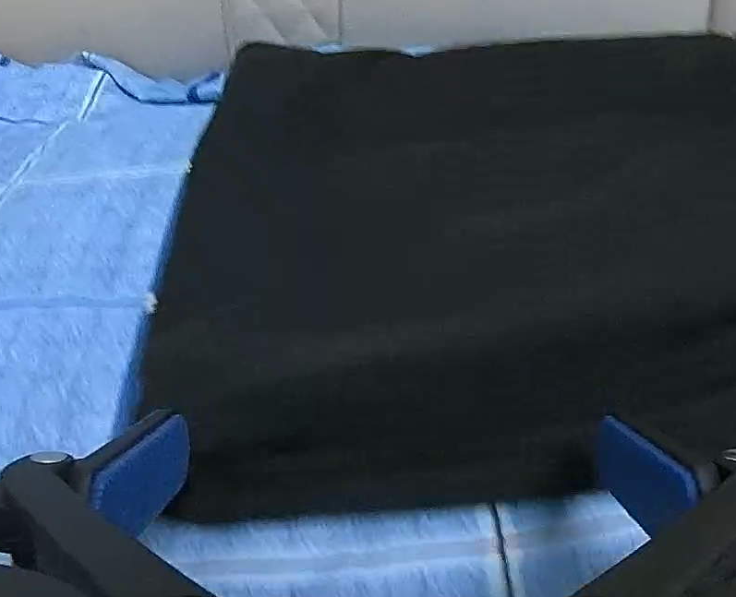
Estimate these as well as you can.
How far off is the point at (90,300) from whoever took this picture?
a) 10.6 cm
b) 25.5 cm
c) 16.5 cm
b) 25.5 cm
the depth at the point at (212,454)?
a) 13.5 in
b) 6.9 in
b) 6.9 in
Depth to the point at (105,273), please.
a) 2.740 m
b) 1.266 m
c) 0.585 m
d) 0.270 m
d) 0.270 m
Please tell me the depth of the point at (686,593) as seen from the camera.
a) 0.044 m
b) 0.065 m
b) 0.065 m
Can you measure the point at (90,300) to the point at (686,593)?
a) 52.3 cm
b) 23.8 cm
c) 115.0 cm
b) 23.8 cm
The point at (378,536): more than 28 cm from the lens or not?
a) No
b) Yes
a) No
